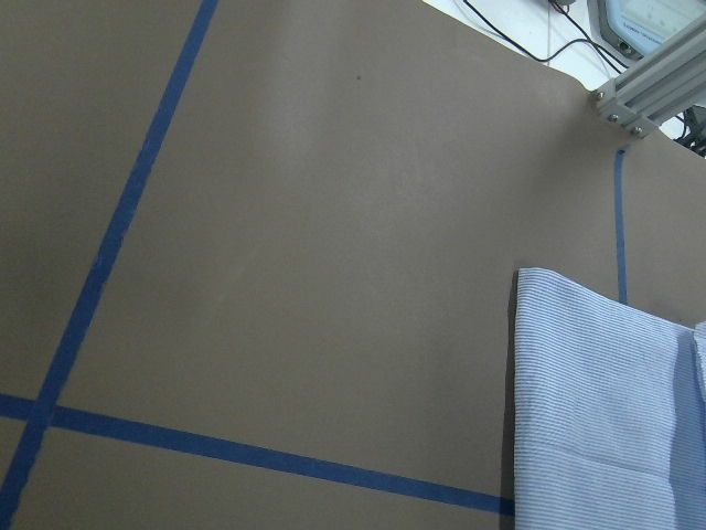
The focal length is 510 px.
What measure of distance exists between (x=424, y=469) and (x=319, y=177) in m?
0.202

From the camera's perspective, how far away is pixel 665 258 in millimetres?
485

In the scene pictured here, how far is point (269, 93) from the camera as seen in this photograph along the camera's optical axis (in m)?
0.358

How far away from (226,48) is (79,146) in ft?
0.409

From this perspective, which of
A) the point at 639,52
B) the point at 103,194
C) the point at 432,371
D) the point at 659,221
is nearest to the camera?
the point at 103,194

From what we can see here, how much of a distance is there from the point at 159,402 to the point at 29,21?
23.9cm

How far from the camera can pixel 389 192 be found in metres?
0.374

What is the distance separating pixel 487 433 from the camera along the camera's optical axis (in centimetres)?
34.4

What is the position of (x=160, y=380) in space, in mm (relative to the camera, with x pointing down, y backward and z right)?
(59, -271, -102)

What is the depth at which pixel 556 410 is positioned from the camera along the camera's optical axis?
0.366m

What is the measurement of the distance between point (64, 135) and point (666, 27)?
0.892 m

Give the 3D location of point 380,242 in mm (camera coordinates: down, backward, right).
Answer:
(-18, -356, 18)

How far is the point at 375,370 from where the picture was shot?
32.4 cm

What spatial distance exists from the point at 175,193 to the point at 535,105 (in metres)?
0.341

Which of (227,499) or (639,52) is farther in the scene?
(639,52)

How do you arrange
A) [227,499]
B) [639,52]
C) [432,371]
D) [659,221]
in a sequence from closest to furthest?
[227,499] < [432,371] < [659,221] < [639,52]

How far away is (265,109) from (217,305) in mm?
143

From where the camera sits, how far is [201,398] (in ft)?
0.906

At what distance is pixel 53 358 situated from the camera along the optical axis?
25.4cm

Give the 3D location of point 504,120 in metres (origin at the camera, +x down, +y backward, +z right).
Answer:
(-0.130, -0.452, 0.133)

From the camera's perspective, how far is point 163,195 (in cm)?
30.3

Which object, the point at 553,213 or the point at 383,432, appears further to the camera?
the point at 553,213
